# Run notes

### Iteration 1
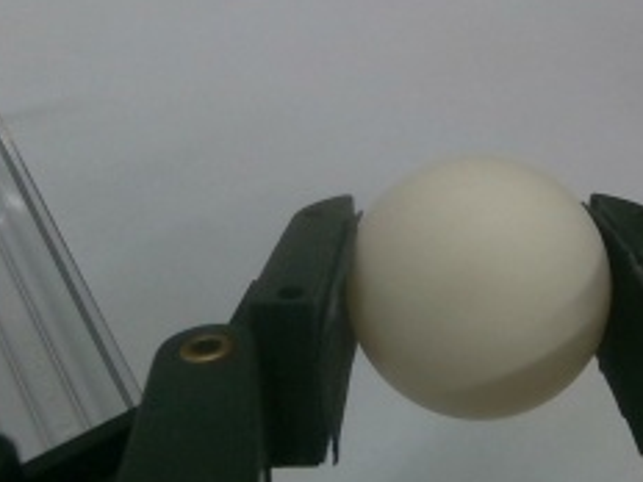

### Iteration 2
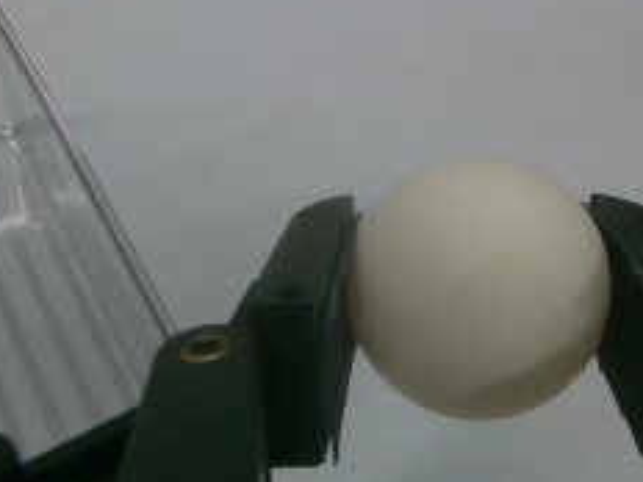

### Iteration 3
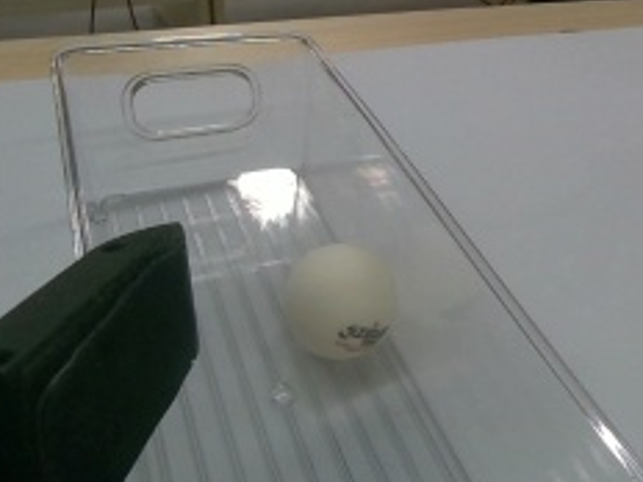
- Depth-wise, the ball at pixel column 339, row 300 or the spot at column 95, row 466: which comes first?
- the spot at column 95, row 466
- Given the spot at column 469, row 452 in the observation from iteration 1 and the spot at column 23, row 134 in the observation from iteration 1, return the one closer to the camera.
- the spot at column 469, row 452 in the observation from iteration 1
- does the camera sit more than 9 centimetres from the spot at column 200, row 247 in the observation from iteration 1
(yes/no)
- yes
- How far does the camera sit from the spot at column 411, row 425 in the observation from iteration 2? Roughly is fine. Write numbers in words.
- twenty-one centimetres
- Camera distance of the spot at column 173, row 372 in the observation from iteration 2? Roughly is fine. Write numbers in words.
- seven centimetres
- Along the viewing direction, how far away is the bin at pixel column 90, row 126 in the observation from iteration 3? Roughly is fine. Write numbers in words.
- twenty-six centimetres
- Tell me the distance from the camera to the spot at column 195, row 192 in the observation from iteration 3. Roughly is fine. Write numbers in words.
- twenty-nine centimetres
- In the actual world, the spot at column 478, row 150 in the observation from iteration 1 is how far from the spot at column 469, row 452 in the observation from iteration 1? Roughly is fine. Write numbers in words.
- fourteen centimetres
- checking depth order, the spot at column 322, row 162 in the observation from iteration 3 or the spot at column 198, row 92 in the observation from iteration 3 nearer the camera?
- the spot at column 322, row 162 in the observation from iteration 3
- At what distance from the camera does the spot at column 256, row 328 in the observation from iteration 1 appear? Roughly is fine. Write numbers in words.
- eight centimetres
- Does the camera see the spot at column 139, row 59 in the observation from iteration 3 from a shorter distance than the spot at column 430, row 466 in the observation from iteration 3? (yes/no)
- no
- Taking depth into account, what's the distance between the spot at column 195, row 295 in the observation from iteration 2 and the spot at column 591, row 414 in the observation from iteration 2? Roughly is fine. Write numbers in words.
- fifteen centimetres
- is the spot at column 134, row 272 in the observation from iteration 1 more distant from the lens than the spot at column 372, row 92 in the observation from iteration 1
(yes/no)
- no
